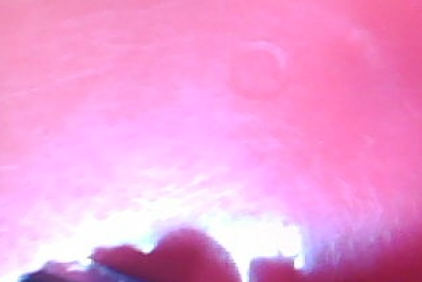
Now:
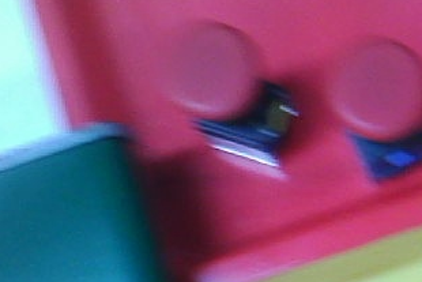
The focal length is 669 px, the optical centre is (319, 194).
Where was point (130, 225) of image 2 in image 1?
out of view
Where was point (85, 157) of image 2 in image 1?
out of view
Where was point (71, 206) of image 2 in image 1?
out of view
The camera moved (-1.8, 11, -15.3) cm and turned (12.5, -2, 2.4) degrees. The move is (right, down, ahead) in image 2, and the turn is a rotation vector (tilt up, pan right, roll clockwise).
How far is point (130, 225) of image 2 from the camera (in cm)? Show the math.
In image 1: out of view, so can't triangulate
Depth by eye ≈ 25.5 cm
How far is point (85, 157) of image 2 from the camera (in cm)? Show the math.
In image 1: out of view, so can't triangulate
Depth by eye ≈ 26.0 cm
